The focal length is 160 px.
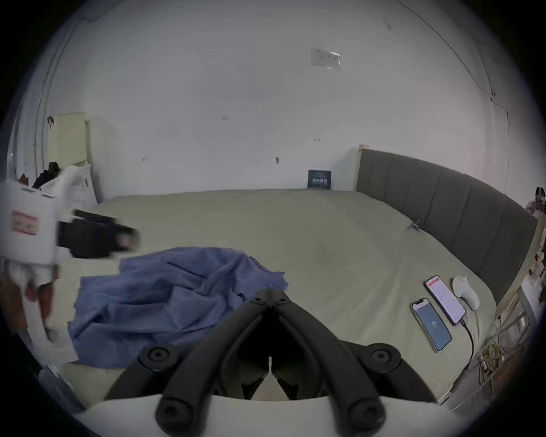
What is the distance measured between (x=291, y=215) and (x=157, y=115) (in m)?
1.111

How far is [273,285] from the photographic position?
0.998 feet

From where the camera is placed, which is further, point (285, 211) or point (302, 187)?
point (302, 187)

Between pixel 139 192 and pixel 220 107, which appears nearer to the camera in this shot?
pixel 220 107

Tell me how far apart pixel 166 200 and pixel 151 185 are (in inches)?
13.59

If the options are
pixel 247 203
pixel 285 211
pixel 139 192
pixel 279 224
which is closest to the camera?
pixel 279 224

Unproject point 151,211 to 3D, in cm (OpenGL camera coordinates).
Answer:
(-60.9, 3.8, -66.7)

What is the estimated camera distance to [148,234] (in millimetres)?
473

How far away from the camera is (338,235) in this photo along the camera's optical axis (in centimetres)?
50.1

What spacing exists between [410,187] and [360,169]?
45.7 centimetres

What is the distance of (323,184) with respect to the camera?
1114 mm

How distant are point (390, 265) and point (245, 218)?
51.5 centimetres

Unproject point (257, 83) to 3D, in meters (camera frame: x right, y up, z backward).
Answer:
(-0.099, 0.846, -0.778)

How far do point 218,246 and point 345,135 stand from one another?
3.542 feet

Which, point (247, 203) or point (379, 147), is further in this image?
point (379, 147)

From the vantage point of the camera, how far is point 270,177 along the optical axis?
3.467 ft

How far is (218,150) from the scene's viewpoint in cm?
94.0

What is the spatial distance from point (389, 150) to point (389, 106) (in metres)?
0.384

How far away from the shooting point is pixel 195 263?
312mm

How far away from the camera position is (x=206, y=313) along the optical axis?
0.718 feet

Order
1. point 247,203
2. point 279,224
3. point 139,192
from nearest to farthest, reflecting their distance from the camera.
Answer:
point 279,224
point 247,203
point 139,192

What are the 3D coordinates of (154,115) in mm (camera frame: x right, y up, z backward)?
(-808, 709, -757)

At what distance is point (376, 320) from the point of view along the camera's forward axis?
0.233 m
